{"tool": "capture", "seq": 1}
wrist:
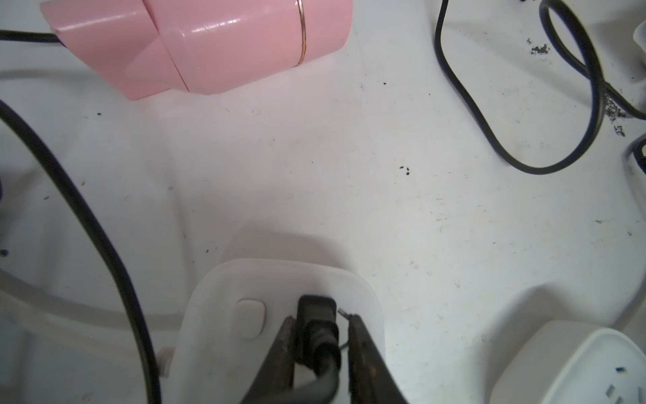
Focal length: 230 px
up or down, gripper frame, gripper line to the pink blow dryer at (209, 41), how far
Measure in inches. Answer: 4.1in up
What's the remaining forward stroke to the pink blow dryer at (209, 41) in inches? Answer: ~3.6in
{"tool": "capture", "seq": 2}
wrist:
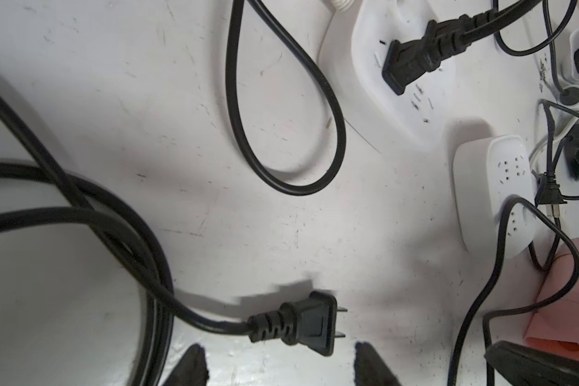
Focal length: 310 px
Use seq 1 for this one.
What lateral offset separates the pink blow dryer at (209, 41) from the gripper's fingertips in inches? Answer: 2.5in to the left
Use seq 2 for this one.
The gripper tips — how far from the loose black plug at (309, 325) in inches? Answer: ~2.4in
